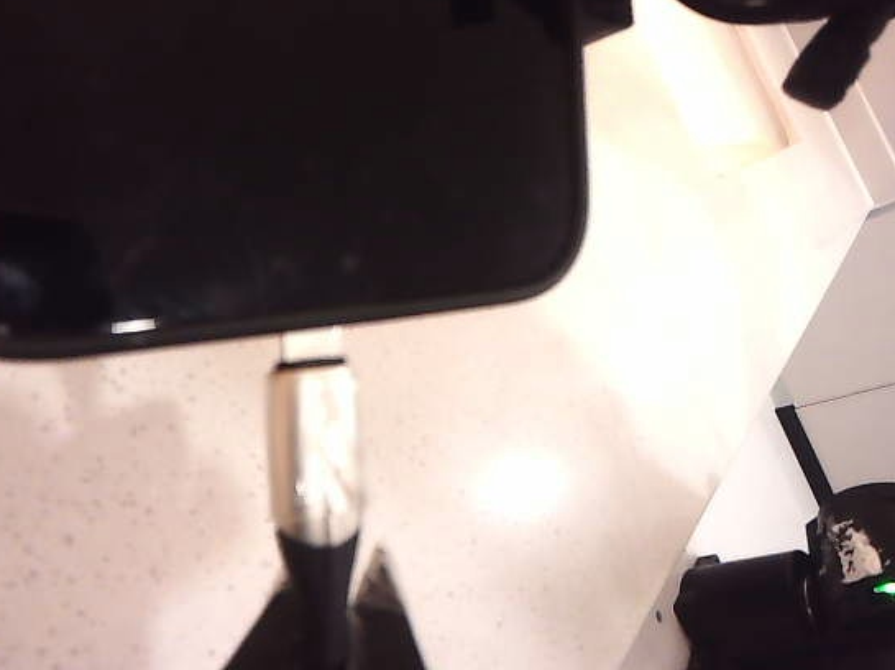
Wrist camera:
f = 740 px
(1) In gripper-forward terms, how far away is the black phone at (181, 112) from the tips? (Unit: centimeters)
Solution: It's 0.8 centimeters.
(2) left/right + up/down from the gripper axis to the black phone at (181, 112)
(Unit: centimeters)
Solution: It's 1.4 centimeters left and 5.8 centimeters up.
